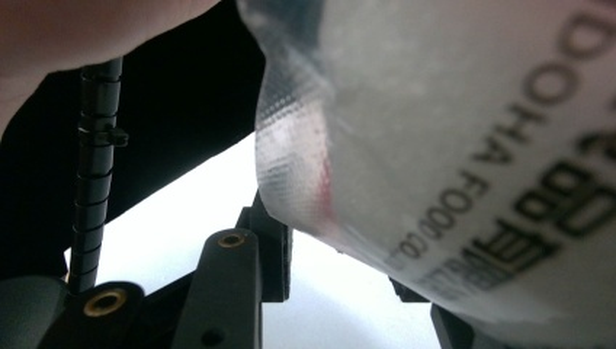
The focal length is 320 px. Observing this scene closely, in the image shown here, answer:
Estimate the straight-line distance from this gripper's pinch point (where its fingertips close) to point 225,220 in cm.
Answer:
21.2

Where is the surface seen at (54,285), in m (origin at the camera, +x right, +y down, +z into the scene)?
(-0.153, 0.067, 0.189)

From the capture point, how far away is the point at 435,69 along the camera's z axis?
0.129 feet

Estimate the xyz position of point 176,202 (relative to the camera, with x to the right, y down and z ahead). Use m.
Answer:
(-0.139, 0.031, 0.336)

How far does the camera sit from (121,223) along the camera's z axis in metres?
0.335

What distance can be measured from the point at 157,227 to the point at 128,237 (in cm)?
3.1

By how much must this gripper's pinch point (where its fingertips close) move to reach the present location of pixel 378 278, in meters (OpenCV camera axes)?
(0.042, 0.068, 0.114)

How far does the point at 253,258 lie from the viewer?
0.072m

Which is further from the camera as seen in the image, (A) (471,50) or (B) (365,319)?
(B) (365,319)

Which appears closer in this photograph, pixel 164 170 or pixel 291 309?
pixel 291 309

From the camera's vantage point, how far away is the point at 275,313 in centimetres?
22.6

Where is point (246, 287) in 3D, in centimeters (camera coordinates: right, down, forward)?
(-1.2, 2.2, 6.3)

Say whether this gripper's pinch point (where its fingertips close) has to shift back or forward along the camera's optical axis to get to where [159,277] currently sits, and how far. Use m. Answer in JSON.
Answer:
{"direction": "forward", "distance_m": 0.161}

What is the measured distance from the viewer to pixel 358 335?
0.202 metres

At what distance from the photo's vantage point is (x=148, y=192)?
1.185 feet

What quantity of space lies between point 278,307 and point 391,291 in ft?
0.268

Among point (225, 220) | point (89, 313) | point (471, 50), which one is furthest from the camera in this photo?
point (225, 220)

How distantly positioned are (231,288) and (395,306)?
17.8 cm

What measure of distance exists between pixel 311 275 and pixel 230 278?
0.186 metres

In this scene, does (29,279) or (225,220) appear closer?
(29,279)

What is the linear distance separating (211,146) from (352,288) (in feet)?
0.837

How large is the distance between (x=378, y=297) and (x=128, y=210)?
28.2cm

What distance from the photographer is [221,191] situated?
0.334 meters

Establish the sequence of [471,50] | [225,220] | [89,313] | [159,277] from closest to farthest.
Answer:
1. [471,50]
2. [89,313]
3. [159,277]
4. [225,220]

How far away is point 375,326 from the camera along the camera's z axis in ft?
0.669

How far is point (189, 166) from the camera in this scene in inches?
14.91

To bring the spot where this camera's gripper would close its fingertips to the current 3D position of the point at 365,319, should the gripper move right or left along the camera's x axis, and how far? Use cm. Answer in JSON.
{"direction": "right", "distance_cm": 3.0}
